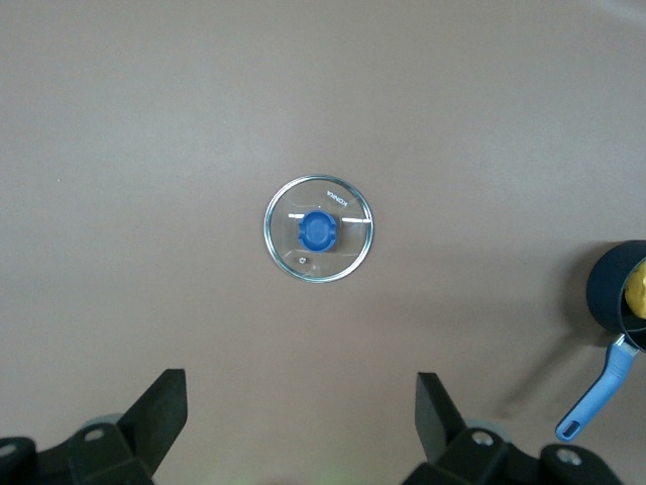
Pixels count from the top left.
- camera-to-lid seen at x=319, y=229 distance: 0.569 meters
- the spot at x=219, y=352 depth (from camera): 0.659 meters
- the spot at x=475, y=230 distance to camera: 0.624 meters
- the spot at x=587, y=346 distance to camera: 0.645 meters
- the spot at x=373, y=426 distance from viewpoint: 0.671 meters
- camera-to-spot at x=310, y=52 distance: 0.593 meters
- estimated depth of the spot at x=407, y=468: 0.680 meters
